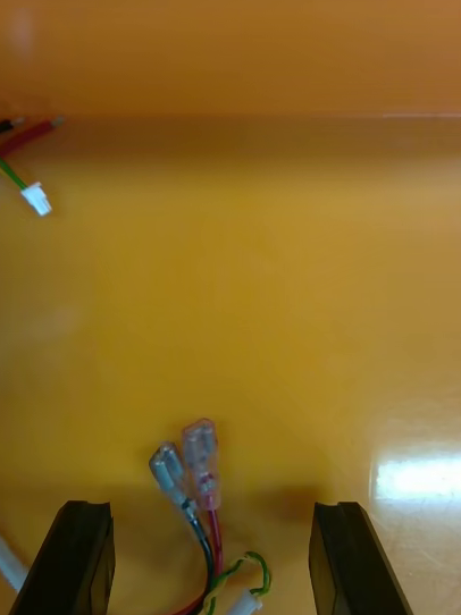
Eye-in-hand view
The picture puts the spot at pixel (x=328, y=195) at a depth of 9.0cm.
In the real scene, the spot at pixel (x=45, y=345) and the spot at pixel (x=74, y=16) are separated by 6.5cm, point to point.
From where the picture was taken, the spot at pixel (x=198, y=232) is about 9.1cm away.
Measured from the camera, the spot at pixel (x=433, y=137) is 8.7cm away.
The camera is separated from the spot at pixel (x=74, y=16) by 7.7cm.
The spot at pixel (x=252, y=572) lies at roughly 11.6cm from the camera.
